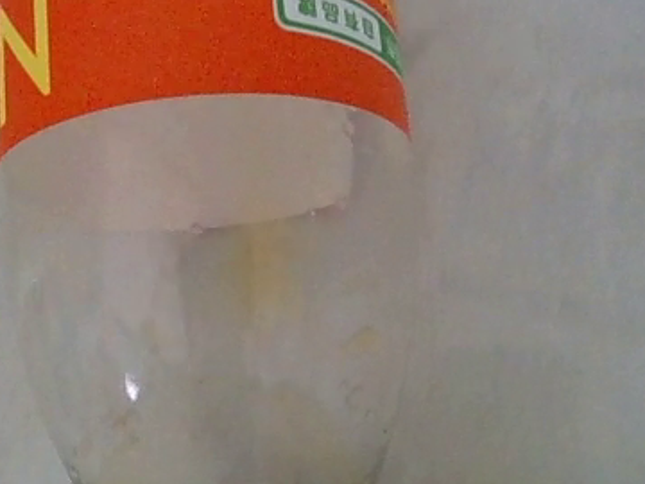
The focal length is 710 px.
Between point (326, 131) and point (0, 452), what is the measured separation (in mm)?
96

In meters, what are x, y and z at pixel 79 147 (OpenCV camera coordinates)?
(-0.027, -0.010, 0.076)

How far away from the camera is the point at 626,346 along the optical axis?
11.2 centimetres

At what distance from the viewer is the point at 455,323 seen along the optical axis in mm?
118

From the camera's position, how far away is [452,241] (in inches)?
4.76

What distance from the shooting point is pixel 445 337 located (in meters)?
0.118

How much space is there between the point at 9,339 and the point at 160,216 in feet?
0.258

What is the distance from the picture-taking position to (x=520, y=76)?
4.92 inches

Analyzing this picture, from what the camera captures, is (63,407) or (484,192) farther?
(484,192)

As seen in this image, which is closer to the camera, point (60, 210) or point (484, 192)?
point (60, 210)

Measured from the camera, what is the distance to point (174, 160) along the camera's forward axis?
7.4 centimetres

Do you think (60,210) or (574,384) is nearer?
(60,210)

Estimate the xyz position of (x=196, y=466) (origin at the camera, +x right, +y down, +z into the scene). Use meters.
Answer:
(-0.013, 0.023, 0.070)

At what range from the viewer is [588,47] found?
0.124 m

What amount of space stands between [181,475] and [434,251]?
64 mm

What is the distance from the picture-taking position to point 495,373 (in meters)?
0.115

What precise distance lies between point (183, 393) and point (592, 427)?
69 mm

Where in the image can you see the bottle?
(201, 219)
